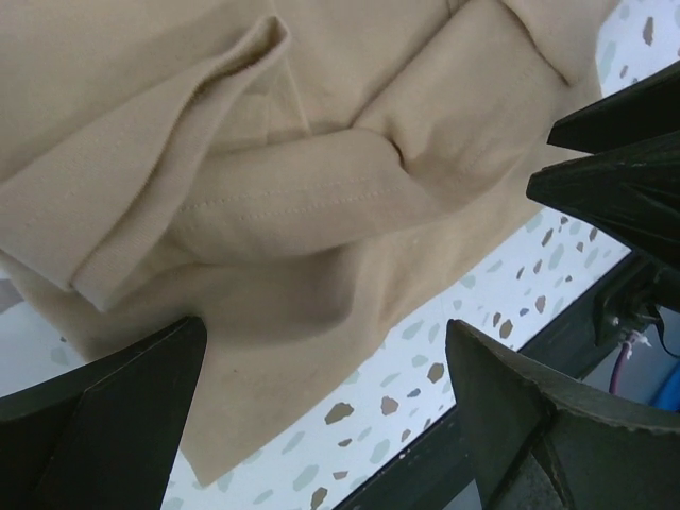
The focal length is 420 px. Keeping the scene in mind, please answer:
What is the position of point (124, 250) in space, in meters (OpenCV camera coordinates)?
(-0.056, -0.002, 0.103)

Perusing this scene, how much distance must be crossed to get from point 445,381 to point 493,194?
0.471 feet

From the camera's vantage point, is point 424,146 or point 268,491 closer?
point 424,146

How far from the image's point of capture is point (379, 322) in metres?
0.206

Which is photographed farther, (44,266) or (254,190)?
(254,190)

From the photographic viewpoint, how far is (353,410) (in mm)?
247

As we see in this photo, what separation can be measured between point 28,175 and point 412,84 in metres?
0.132

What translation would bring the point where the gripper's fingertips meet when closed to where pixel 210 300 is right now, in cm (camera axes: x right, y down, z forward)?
(-4.1, -0.9, 0.0)

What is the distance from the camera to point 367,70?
16.5 centimetres

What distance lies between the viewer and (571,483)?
68 millimetres

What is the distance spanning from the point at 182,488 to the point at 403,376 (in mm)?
136

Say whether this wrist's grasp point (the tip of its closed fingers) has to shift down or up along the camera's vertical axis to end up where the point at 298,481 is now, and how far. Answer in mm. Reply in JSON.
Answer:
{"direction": "down", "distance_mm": 108}

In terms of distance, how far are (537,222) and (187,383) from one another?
24.0 centimetres

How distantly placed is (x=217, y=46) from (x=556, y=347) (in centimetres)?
36.1

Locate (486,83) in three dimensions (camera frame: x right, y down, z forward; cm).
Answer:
(5.9, -7.4, 17.4)

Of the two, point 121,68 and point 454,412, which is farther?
point 454,412

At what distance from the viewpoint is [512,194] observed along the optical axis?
0.733 feet

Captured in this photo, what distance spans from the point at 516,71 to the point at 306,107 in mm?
93

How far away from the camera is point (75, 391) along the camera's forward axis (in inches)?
3.19

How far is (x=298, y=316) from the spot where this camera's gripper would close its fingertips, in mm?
23

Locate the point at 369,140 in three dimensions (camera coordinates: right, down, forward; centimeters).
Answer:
(0.9, -4.7, 16.4)

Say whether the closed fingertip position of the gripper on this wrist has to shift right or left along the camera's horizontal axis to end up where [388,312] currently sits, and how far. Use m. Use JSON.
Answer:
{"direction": "right", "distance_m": 0.029}

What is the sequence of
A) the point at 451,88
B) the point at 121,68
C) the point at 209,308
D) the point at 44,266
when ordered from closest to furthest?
1. the point at 44,266
2. the point at 121,68
3. the point at 209,308
4. the point at 451,88

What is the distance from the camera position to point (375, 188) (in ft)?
0.524

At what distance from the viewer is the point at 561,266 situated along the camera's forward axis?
0.321 m

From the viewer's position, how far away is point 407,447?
29.9 cm

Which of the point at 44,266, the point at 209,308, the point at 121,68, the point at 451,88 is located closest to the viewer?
the point at 44,266
